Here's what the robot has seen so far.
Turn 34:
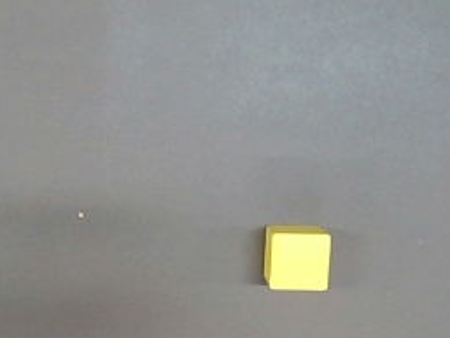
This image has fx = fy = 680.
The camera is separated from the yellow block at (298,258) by 0.575 metres.
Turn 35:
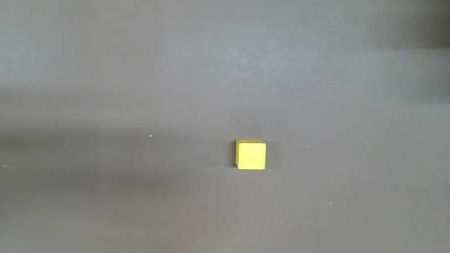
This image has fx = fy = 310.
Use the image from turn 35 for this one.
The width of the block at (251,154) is 0.057 metres.
